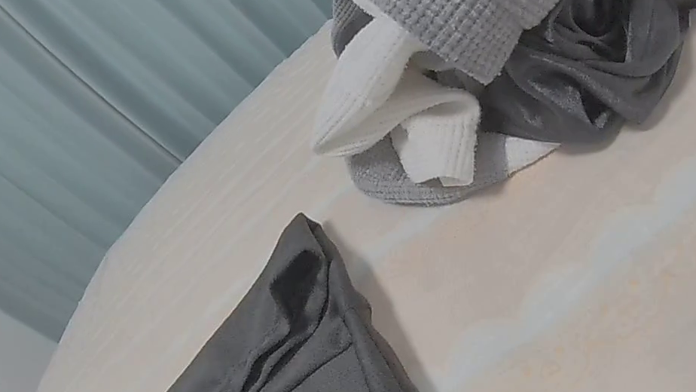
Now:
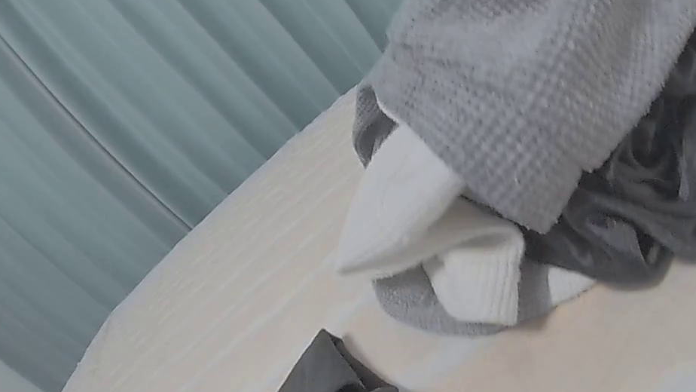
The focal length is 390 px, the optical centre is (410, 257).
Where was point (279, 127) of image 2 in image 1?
[269, 57]
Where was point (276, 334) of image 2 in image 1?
[264, 233]
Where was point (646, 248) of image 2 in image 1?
[594, 112]
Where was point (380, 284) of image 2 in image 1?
[354, 162]
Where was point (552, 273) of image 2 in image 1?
[509, 141]
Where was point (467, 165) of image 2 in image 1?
[411, 17]
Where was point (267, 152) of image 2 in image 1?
[257, 81]
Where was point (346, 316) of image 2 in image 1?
[327, 205]
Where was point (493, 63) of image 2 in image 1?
out of view
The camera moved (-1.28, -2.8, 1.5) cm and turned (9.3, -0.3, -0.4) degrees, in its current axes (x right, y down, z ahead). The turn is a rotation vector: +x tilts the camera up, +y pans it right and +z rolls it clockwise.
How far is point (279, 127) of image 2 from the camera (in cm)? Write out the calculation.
Match in image 1: (269, 57)
Lens distortion: too large to triangulate
Depth ≈ 132.1 cm
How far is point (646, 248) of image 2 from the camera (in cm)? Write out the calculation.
Match in image 1: (594, 112)
Lens distortion: too large to triangulate
Depth ≈ 11.9 cm
